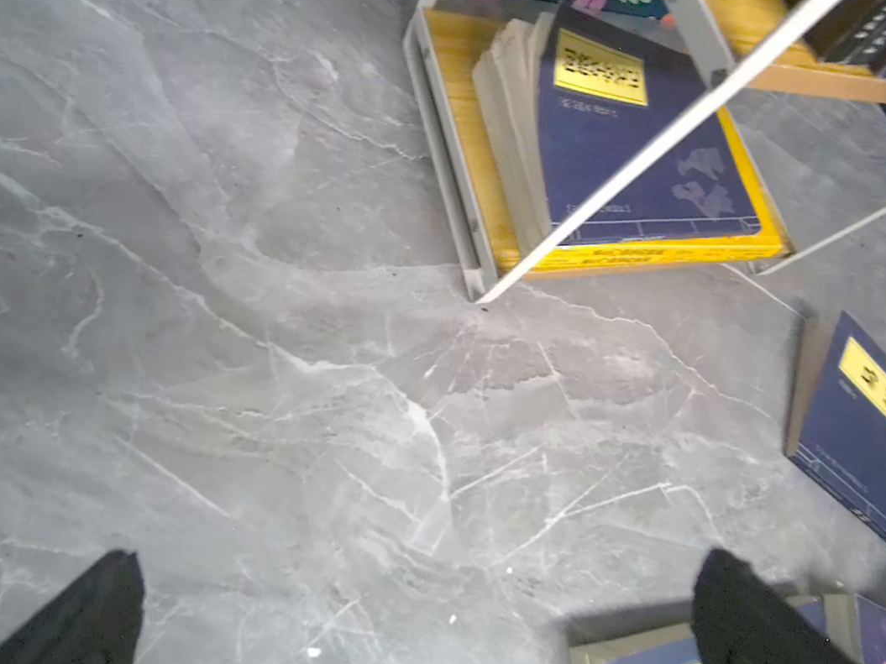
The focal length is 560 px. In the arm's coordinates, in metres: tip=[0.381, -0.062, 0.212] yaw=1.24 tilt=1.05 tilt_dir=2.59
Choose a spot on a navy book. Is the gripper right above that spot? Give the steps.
Navy book: at (614, 82)
Where the gripper would land: (260, 614)
Gap right in the picture ≈ 0.168 m
Gap up in the picture ≈ 0.270 m
Picture right, in the arm's axes = (cos(yaw), sin(yaw)) = (cos(1.24), sin(1.24)) = (0.325, 0.946)
Picture up, in the arm's axes = (-sin(yaw), cos(yaw)) = (-0.946, 0.325)
Move = gap right × picture right + gap up × picture up = 0.168 × (0.325, 0.946) + 0.270 × (-0.946, 0.325) = (-0.201, 0.247) m
New position = tip + move = (0.381, -0.062) + (-0.201, 0.247) = (0.180, 0.185) m
Length of the move = √((-0.201)² + 0.247²) = 0.318 m
Lined up (within 0.02 m)? 0.318 ≥ 0.02, so no
